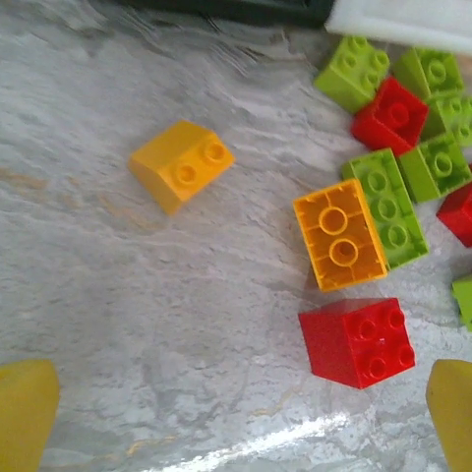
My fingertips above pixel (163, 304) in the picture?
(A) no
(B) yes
(A) no
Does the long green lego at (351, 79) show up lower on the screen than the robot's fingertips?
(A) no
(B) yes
(A) no
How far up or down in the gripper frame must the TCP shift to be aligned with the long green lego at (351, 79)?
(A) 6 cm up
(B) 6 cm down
(A) 6 cm up
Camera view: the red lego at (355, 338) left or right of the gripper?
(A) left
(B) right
(B) right
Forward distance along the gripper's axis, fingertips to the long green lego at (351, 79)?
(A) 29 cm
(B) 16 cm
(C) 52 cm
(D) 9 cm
(B) 16 cm
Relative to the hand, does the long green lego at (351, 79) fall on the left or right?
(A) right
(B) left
(A) right
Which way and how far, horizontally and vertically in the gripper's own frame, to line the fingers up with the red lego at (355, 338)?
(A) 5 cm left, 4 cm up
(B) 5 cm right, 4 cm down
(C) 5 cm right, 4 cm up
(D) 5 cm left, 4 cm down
(B) 5 cm right, 4 cm down
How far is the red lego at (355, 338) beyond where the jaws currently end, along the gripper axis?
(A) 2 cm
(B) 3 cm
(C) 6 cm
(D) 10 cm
(C) 6 cm
